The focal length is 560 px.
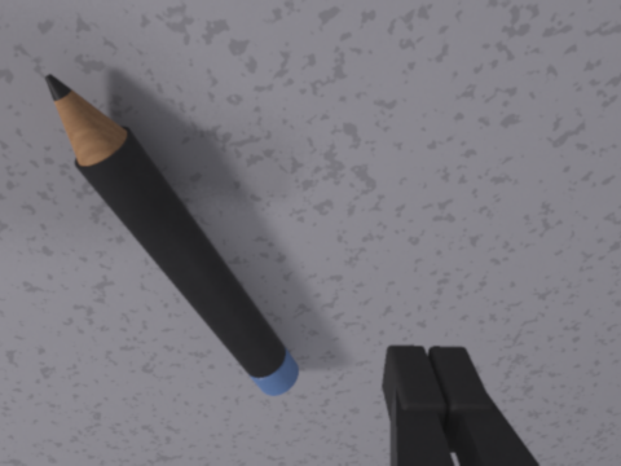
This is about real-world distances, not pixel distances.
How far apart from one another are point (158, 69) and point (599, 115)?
0.130m

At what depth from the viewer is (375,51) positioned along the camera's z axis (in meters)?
0.152

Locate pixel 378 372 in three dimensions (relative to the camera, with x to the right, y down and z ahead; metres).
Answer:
(0.030, 0.061, 0.248)

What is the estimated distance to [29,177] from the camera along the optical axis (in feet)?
0.542

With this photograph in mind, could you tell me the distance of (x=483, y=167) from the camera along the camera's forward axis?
181mm

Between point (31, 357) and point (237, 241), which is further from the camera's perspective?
point (31, 357)

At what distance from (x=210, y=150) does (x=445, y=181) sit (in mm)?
76

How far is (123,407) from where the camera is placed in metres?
0.246

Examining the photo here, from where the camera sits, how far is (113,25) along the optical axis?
0.139m

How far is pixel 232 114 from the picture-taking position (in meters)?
0.159

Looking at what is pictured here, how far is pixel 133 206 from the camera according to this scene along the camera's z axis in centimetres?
15.4

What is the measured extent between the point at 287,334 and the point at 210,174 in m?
0.082

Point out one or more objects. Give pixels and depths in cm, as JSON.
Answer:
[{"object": "marker", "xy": [172, 237], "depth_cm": 16.4}]

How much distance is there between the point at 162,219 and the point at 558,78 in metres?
0.120

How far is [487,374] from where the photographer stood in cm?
25.7

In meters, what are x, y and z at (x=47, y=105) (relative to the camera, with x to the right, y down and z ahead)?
(-0.072, -0.035, 0.151)
